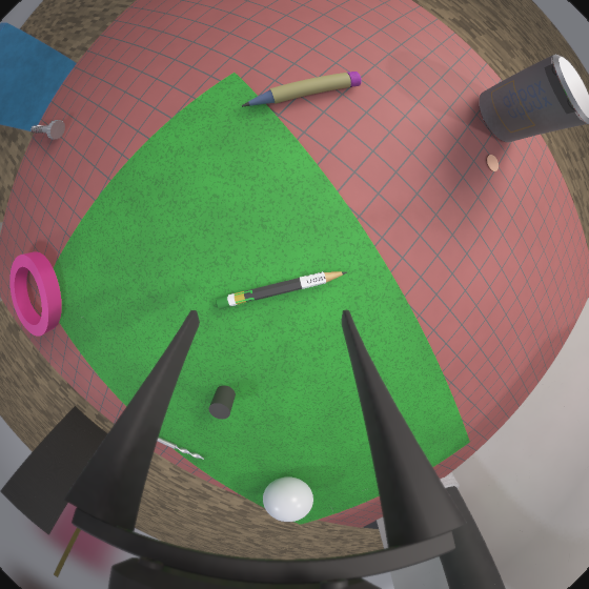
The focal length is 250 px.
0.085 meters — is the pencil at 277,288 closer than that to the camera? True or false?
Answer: false
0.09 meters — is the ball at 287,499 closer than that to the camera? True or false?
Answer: false
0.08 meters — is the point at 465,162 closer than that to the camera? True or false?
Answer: false
